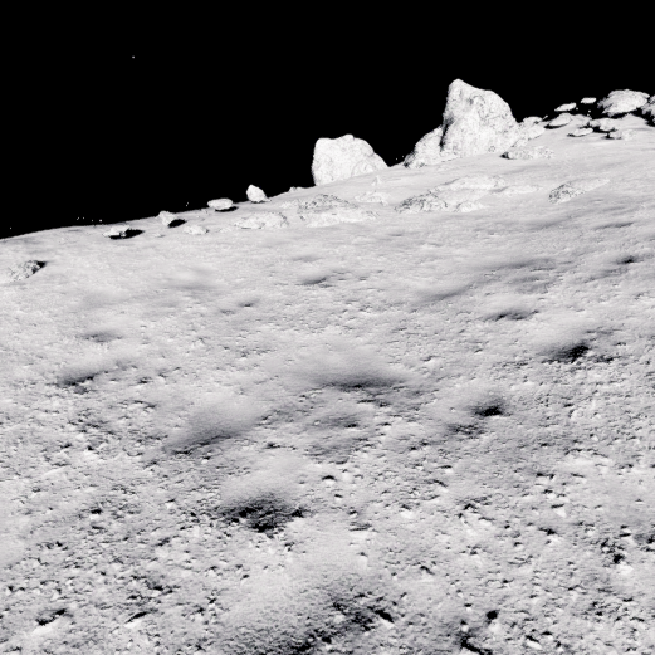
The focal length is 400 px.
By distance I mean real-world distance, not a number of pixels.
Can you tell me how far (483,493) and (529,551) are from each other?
18.9 inches

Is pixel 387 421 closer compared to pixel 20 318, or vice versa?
pixel 387 421

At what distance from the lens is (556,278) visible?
20.5 feet

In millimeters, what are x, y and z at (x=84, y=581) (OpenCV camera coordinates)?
(-1673, 1742, 2658)

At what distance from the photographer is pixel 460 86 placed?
14.9m

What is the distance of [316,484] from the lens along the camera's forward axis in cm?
326

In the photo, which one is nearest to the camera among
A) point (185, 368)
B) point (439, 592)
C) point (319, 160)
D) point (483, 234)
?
point (439, 592)

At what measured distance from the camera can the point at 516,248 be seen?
788 cm

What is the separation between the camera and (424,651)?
2.16 m

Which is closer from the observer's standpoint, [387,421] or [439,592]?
[439,592]

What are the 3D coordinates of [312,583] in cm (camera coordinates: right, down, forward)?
(-10, 160, 253)

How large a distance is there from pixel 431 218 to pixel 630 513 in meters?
8.33

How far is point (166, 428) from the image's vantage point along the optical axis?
13.7ft

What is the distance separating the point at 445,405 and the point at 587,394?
50.2 inches

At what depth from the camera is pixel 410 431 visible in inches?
148

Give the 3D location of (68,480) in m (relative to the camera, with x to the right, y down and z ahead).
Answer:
(-2.42, 1.42, 3.58)

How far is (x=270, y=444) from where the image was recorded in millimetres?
3780

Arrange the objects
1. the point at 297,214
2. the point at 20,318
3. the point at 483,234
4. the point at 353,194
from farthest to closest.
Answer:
the point at 353,194
the point at 297,214
the point at 483,234
the point at 20,318

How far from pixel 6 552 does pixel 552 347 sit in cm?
547

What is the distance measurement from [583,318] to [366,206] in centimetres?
760

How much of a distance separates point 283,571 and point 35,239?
38.5 feet

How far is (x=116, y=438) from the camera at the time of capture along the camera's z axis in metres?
4.05

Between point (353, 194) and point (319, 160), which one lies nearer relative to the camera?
point (353, 194)
